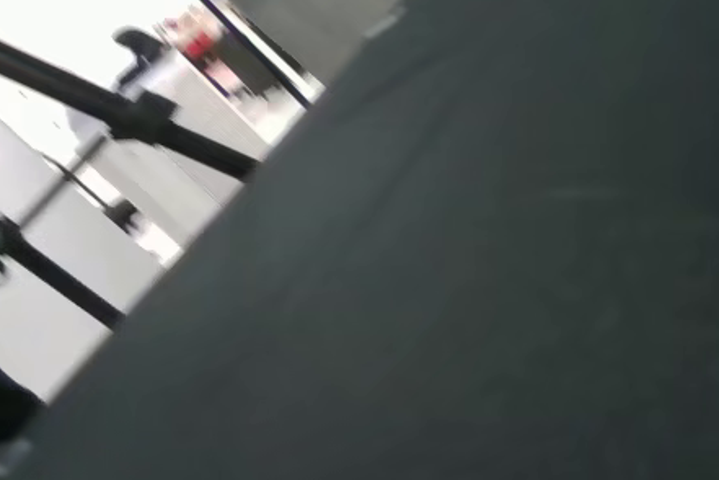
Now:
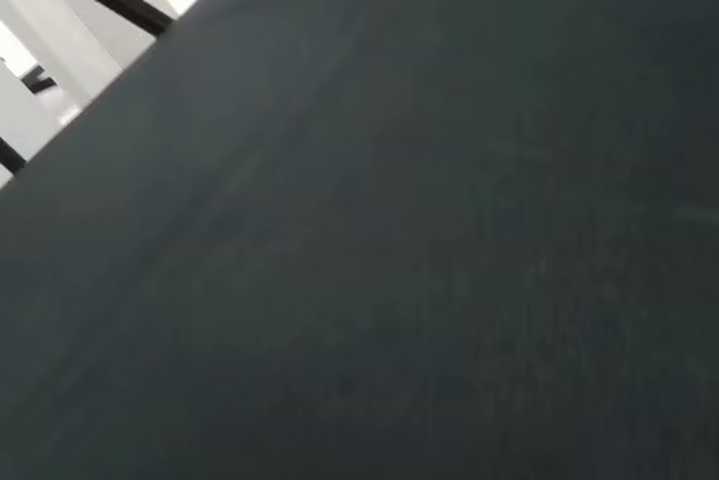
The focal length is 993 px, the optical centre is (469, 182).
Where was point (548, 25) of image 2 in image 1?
[610, 59]
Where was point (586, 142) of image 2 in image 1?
[658, 164]
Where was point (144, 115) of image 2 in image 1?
[223, 253]
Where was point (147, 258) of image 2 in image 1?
[209, 394]
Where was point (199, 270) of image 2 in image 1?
[256, 395]
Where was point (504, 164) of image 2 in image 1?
[568, 209]
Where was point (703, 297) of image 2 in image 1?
out of view
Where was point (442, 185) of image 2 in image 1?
[502, 248]
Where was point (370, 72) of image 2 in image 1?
[431, 156]
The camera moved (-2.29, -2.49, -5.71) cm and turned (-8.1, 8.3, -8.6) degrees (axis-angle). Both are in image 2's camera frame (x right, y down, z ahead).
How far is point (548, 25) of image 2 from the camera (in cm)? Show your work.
Same point in image 1: (610, 59)
Lens distortion: small
With the camera's turn undone = (610, 59) rotated by (8.1, -8.3, 8.6) degrees = (495, -72)
Disparity in y = -72 - 25 = -97 px
Pixels from centre = -72 - 182 = -254 px
Depth = (focal length × move down - pixels from centre × move ahead) / disparity = (993 × (-2.49) - (-254) × (-5.71)) / (-97) = (-2472.57 - 1450.34) / (-97) = -3922.91 / (-97) = 40.4 cm
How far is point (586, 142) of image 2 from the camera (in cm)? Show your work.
Same point in image 1: (658, 164)
Lens distortion: small
With the camera's turn undone = (658, 164) rotated by (8.1, -8.3, 8.6) degrees = (525, 42)
Disparity in y = 42 - 142 = -100 px
Pixels from centre = 42 - 182 = -140 px
Depth = (focal length × move down - pixels from centre × move ahead) / disparity = (993 × (-2.49) - (-140) × (-5.71)) / (-100) = (-2472.57 - 799.4) / (-100) = -3271.97 / (-100) = 32.7 cm
